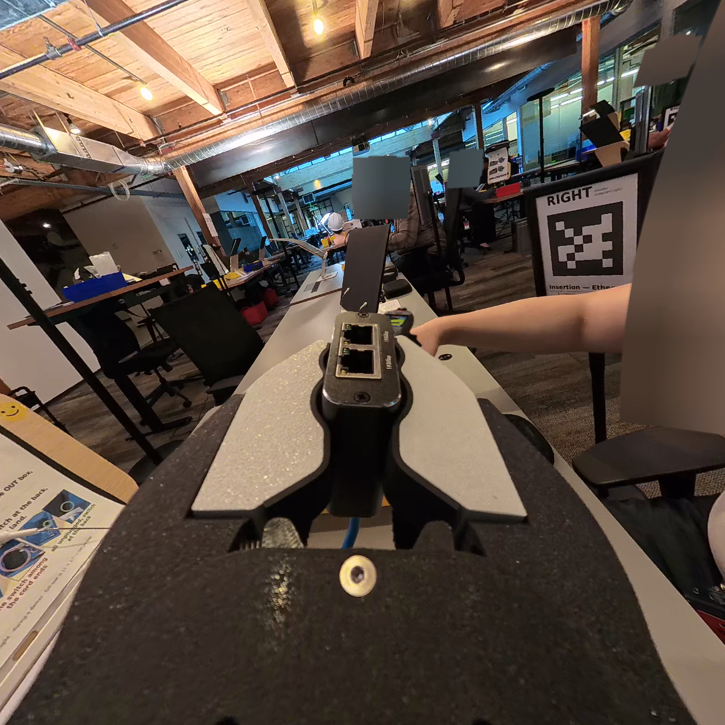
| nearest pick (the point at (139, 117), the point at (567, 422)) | point at (567, 422) |
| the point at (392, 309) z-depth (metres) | 1.36 |
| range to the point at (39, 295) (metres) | 4.44 |
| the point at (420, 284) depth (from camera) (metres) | 2.28 |
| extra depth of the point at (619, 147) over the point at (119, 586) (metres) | 2.15 |
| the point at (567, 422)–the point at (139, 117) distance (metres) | 6.96 |
